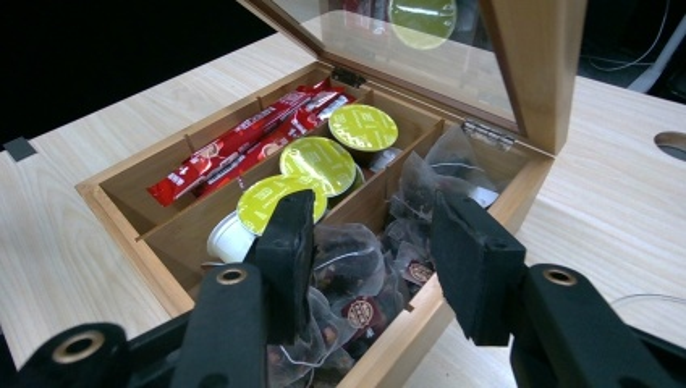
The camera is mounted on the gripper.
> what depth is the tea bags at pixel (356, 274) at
20.0 cm from the camera.
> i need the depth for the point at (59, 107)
It's roughly 66.0 cm from the lens.
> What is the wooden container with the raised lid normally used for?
Storing and organizing small items
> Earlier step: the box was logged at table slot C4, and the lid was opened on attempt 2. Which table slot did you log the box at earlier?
The box was logged at table slot C4.
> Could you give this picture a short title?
Gripper Over an Open Wooden Drinks Box
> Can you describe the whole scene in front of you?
An open wooden box with a see-through lid sits on a light wood-grain table. Its compartments hold red stick packets, cups with yellow-green lids and clear packets with dark contents. Two black gripper fingers reach in from the bottom of the view.
